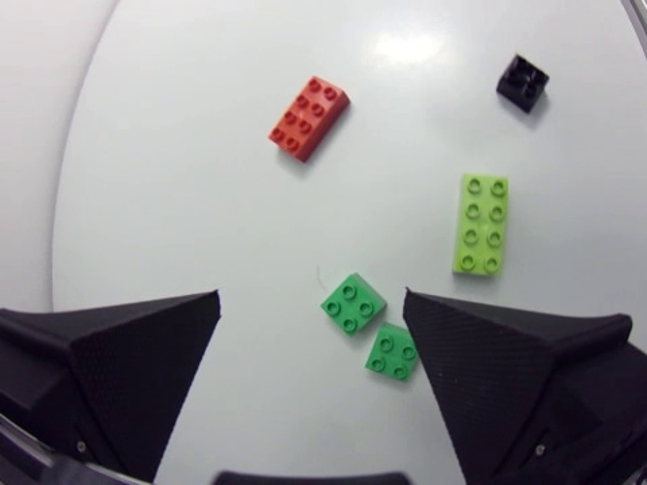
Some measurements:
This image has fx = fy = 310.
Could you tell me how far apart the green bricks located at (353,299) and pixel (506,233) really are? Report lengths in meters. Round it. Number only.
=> 0.11
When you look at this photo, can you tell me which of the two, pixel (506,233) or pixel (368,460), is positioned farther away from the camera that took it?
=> pixel (368,460)
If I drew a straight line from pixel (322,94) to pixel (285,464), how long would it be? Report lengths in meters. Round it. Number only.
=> 0.33
